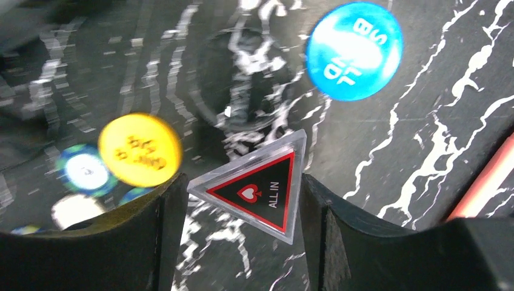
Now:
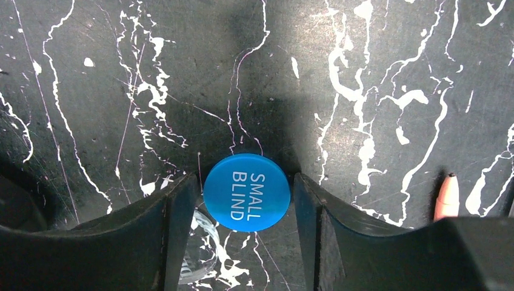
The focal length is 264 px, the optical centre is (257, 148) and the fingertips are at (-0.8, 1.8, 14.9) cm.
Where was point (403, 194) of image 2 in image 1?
[480, 122]
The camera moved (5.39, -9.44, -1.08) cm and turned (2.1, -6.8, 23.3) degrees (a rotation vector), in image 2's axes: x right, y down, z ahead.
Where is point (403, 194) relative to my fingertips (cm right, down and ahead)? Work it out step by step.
Match in image 1: (480, 122)
Lens distortion: small
Without the rotation = (480, 122) rotated by (-2.1, 6.8, -23.3) degrees = (505, 28)
Parallax in y = 28 − 194 = -166 px
Pixels from centre = 28 − 148 = -120 px
Depth = (focal length × move down − pixels from centre × move ahead) / parallax = (264 × (-9.44) − (-120) × (-1.08)) / (-166) = (-2492.16 − 129.6) / (-166) = -2621.76 / (-166) = 15.8 cm
Right of the camera = (x − centre x) × depth / focal length = (403 − 257) × 15.8 / 264 = 8.7 cm
Down from the camera = (y − centre y) × depth / focal length = (194 − 148) × 15.8 / 264 = 2.8 cm
Offset = (right, down, depth) − fingertips = (8.7, 2.8, 15.8) − (-0.8, 1.8, 14.9) = (9.5, 1.0, 0.9) cm
Between the fingers? no
